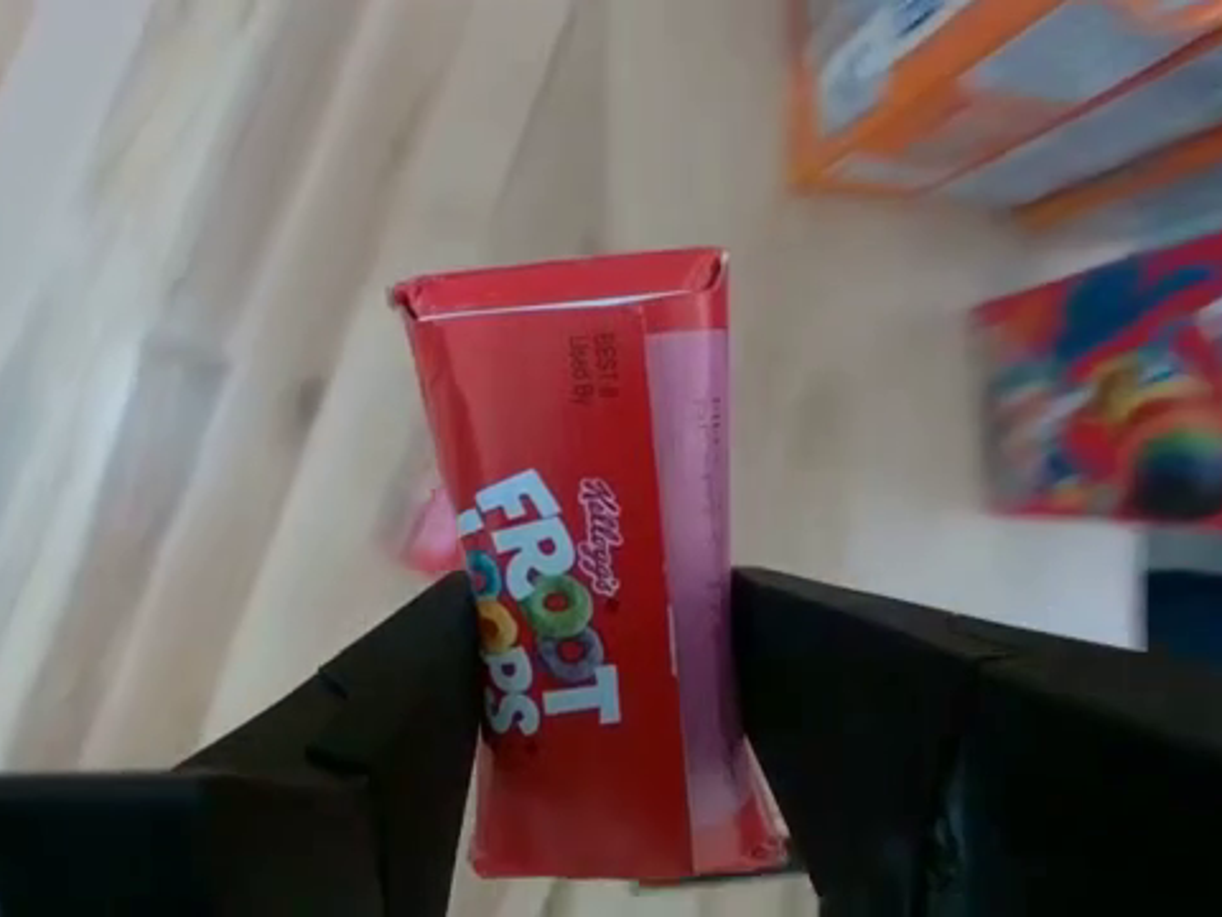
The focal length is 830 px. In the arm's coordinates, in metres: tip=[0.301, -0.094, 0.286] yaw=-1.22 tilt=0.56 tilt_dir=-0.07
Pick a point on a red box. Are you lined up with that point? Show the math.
Red box: at (591, 546)
Where the gripper would land: (599, 609)
Gap right in the image ~ -0.007 m
Gap up in the image ~ 0.007 m
Image right, in the arm's axes = (cos(yaw), sin(yaw)) = (cos(-1.22), sin(-1.22)) = (0.344, -0.939)
Image up, in the arm's axes = (-sin(yaw), cos(yaw)) = (0.939, 0.344)
Move = gap right * image right + gap up * image up = -0.007 * (0.344, -0.939) + 0.007 * (0.939, 0.344) = (0.004, 0.009) m
New position = tip + move = (0.301, -0.094) + (0.004, 0.009) = (0.305, -0.085) m
Distance to move = sqrt(0.004**2 + 0.009**2) = 0.010 m
Lined up (within 0.02 m)? 0.010 < 0.02, so yes
